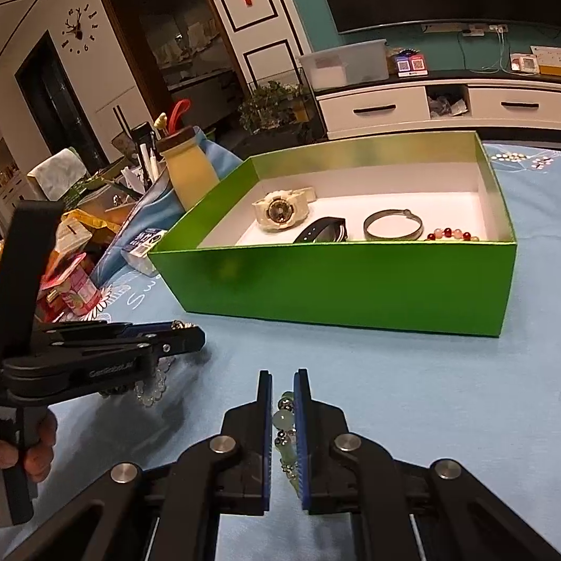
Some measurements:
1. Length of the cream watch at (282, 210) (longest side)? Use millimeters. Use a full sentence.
The physical length of the cream watch at (282, 210) comes to roughly 62 millimeters.
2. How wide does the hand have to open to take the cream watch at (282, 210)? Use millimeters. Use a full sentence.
For the cream watch at (282, 210), the width is 42 millimeters.
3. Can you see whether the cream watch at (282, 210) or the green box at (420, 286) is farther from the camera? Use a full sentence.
Out of the cream watch at (282, 210) and the green box at (420, 286), the one further from the camera is the cream watch.
